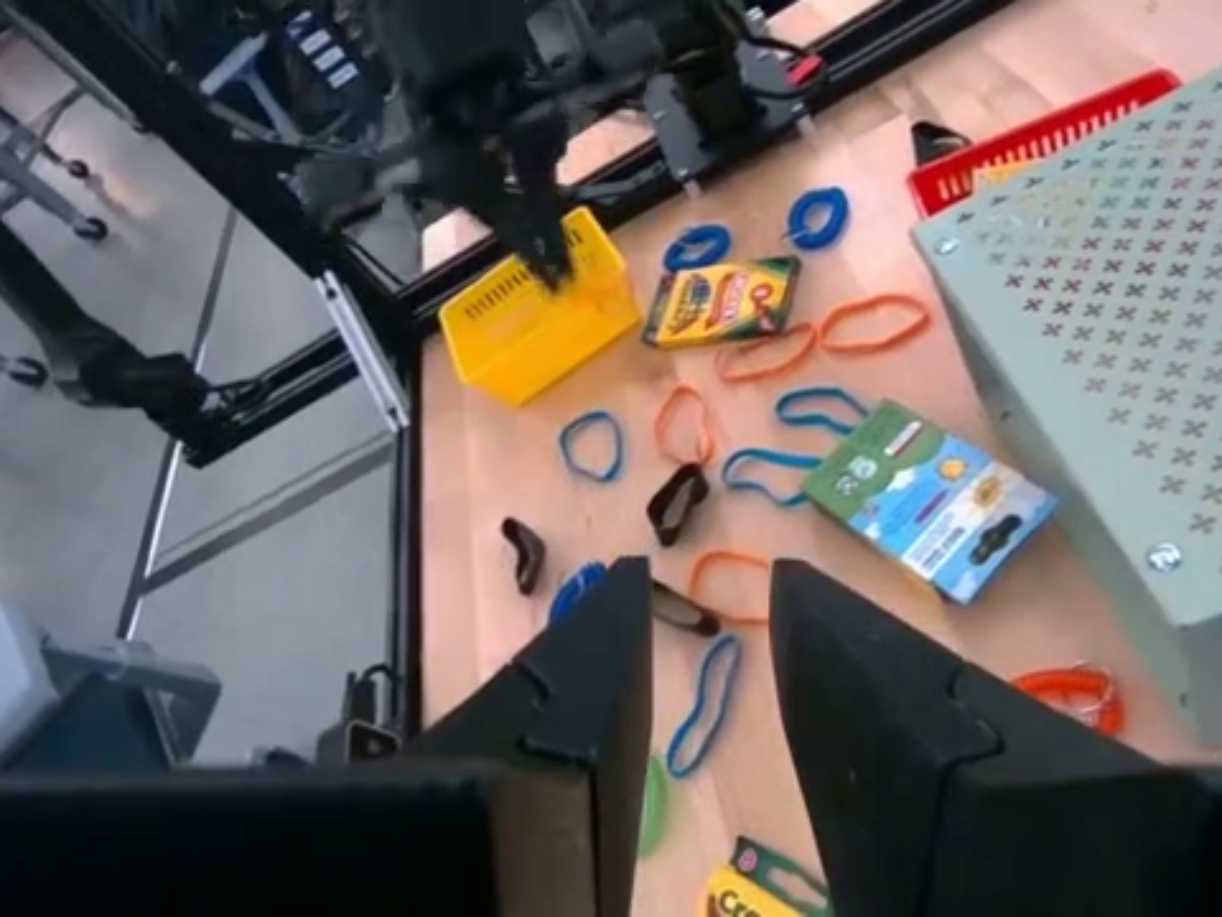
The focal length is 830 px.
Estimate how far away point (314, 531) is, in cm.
211.7
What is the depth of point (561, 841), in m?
0.046
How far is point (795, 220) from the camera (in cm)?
63.4
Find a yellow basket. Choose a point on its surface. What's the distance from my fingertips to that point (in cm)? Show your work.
Where the fingertips would meet: pixel (723, 594), depth ≈ 10.9 cm
Yellow basket: pixel (548, 342), depth ≈ 63.6 cm
Forward = object depth - fingertip depth = 63.6 - 10.9 = 52.7 cm
Right of the fingertips ≈ -8.3 cm
Down from the fingertips ≈ -10.4 cm
Total distance = sqrt(forward^2 + right^2 + down^2) = sqrt(52.7^2 + (-8.3)^2 + (-10.4)^2) = 54.4 cm
